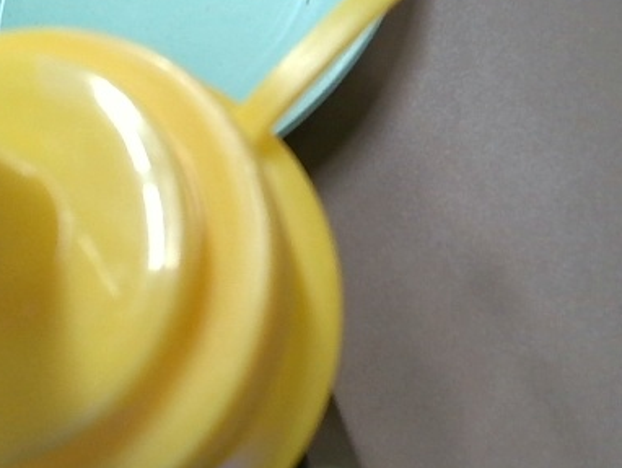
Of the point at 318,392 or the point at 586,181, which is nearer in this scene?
the point at 318,392

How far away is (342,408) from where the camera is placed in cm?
18.2

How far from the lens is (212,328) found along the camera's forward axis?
61 millimetres

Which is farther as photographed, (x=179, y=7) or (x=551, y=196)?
(x=179, y=7)

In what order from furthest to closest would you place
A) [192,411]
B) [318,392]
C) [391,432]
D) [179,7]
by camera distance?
[179,7] → [391,432] → [318,392] → [192,411]

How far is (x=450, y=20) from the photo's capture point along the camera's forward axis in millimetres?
205

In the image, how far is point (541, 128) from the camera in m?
0.188

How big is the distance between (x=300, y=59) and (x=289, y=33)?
0.439ft

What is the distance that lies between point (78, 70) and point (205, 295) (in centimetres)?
2.6

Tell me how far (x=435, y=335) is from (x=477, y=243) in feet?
0.095

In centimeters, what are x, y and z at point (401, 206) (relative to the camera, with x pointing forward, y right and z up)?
(19.3, 2.7, 0.8)

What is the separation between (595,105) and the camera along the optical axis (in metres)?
0.186

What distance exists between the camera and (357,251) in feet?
0.633

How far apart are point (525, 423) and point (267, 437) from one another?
4.59 inches

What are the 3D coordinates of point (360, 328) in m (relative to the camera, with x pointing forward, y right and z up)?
(0.186, 0.014, -0.027)

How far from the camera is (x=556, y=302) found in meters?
0.175

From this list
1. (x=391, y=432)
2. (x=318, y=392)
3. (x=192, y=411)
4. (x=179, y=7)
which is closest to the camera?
(x=192, y=411)

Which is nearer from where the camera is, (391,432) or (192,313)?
(192,313)

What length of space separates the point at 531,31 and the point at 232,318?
17.0 cm

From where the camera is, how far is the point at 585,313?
17.3 cm

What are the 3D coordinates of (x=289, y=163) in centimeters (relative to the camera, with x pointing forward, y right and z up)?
(8.0, -0.3, 0.9)

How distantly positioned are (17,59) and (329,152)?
0.475ft

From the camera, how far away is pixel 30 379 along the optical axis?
0.186 ft
